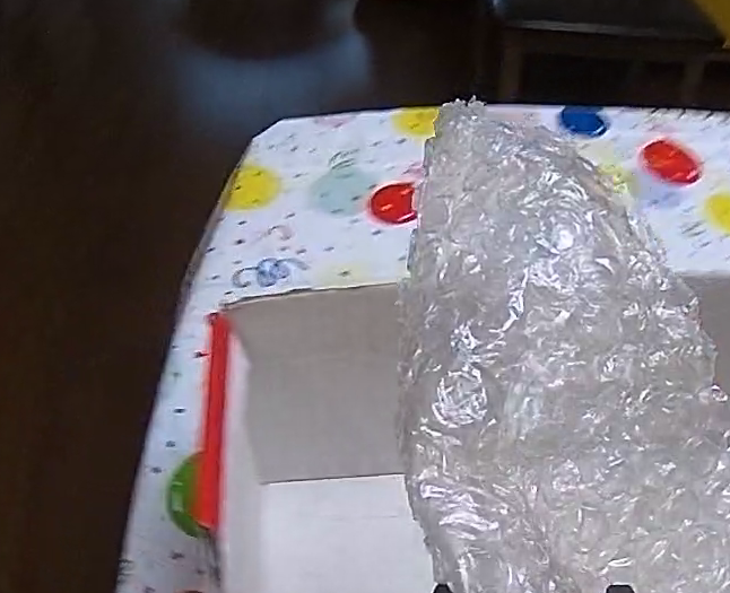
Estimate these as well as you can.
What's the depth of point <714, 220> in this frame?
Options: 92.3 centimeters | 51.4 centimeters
51.4 centimeters
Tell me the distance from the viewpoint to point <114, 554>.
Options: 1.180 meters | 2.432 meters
1.180 meters
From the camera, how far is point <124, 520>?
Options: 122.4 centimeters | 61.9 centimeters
122.4 centimeters
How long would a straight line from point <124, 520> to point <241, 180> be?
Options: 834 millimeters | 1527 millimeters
834 millimeters
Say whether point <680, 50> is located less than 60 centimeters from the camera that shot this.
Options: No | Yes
No
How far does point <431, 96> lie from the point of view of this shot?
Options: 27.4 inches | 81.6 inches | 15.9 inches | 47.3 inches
81.6 inches
